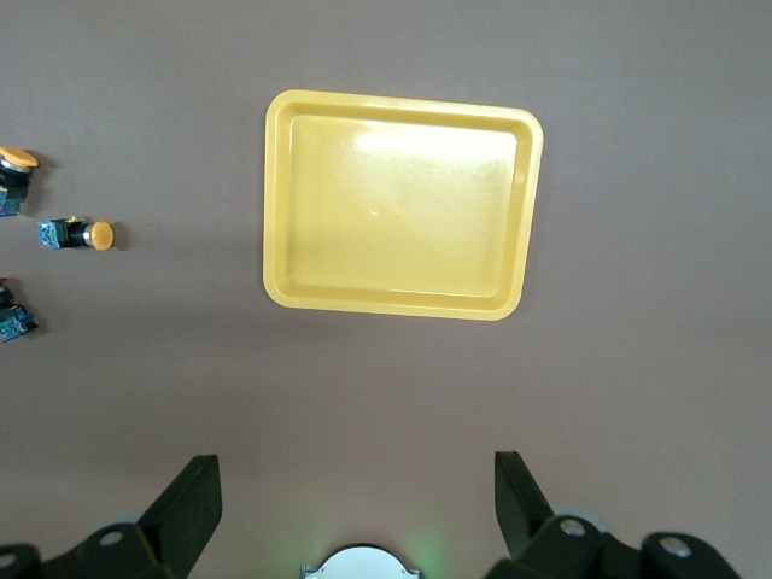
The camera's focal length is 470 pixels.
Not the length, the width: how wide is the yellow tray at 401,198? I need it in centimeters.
33.2 cm
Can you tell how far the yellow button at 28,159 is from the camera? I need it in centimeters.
56.1 cm
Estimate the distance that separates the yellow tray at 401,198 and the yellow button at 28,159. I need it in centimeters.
45.6 cm
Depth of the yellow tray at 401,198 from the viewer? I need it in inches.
23.6 in
